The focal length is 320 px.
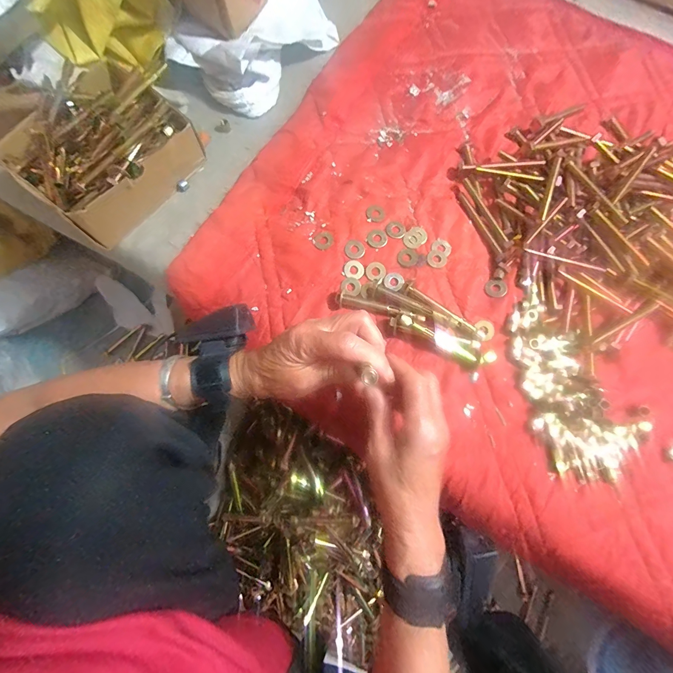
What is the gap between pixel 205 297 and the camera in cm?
39.0

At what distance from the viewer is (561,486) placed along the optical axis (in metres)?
0.34

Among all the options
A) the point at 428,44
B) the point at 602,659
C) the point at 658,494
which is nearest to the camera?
the point at 658,494

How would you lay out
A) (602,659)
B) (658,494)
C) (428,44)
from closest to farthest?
(658,494), (428,44), (602,659)

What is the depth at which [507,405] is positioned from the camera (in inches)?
14.24

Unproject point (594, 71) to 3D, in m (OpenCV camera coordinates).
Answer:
(0.395, -0.405, 0.494)

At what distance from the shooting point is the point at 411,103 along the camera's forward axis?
457mm

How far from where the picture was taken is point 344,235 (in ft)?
1.33

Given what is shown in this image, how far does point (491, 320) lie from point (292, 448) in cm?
35.1

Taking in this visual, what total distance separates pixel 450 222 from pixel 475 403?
0.751 feet

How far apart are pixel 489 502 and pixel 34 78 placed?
68.0 centimetres

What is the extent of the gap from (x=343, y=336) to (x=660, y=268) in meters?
0.43

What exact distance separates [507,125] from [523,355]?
1.095 ft

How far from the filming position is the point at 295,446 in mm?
521

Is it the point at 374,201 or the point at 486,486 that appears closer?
the point at 486,486

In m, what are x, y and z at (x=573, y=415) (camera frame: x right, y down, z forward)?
(0.256, 0.086, 0.349)

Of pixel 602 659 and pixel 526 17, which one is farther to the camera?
pixel 602 659

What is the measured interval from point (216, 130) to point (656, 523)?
699 millimetres

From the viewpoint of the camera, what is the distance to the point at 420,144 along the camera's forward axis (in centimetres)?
44.1

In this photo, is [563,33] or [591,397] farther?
[563,33]

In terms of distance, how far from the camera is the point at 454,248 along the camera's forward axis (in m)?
0.41

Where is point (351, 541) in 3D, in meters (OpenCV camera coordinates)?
(0.023, 0.323, 0.510)

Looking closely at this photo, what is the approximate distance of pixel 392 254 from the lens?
401mm
